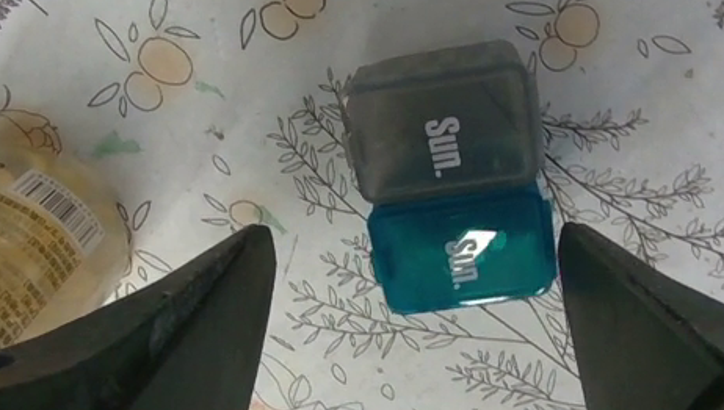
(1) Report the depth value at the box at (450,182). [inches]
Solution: Roughly 5.6 in from the viewpoint.
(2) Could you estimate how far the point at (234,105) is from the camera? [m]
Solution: Approximately 0.163 m.
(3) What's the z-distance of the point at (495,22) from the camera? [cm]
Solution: Roughly 14.7 cm from the viewpoint.
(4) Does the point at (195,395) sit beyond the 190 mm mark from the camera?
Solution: no
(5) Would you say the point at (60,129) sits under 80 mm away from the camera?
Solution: no
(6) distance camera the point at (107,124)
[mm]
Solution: It's roughly 169 mm from the lens.
